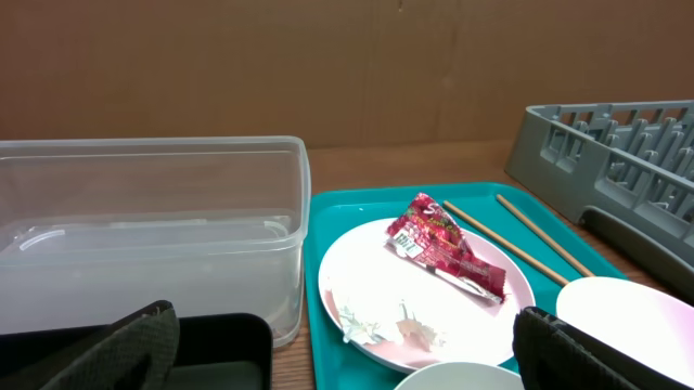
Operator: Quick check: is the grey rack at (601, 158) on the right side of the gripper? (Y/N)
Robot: Y
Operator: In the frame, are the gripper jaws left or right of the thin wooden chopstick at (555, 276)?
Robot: Left
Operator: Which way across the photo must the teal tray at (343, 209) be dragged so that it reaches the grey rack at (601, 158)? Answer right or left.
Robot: Right
